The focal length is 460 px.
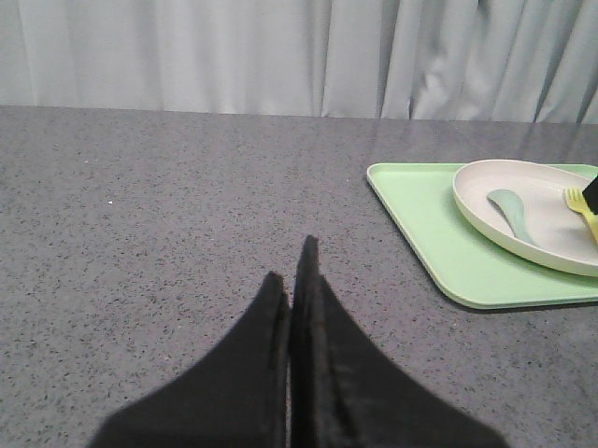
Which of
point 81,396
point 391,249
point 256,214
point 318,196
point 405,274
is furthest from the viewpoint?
point 318,196

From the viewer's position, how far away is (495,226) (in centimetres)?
51.5

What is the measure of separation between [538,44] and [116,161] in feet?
2.356

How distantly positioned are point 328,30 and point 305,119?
0.143 m

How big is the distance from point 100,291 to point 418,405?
1.188 feet

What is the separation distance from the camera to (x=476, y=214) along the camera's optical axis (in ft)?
1.585

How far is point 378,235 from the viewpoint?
1.598ft

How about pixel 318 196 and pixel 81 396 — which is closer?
pixel 81 396

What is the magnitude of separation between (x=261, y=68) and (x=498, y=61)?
1.347ft

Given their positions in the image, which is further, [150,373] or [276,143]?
[276,143]

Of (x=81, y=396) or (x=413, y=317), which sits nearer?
(x=81, y=396)

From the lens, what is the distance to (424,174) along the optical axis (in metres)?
0.624

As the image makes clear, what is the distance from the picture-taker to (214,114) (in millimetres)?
746

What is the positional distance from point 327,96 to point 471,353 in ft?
1.700

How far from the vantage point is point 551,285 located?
1.447 feet

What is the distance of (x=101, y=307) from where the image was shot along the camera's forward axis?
36.2 centimetres

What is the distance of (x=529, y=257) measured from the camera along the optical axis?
0.452 meters

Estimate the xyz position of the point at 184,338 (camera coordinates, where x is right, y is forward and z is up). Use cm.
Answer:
(-8.6, 34.4, -10.1)

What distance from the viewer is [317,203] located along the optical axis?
53.2 centimetres

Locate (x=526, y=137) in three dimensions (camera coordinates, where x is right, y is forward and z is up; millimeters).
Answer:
(391, 796, 113)

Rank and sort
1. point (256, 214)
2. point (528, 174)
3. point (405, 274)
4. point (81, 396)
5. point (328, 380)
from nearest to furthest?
1. point (328, 380)
2. point (81, 396)
3. point (405, 274)
4. point (256, 214)
5. point (528, 174)

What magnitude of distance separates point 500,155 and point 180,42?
51.8cm

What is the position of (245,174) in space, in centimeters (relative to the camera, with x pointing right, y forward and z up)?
(-6.9, 57.8, 3.7)
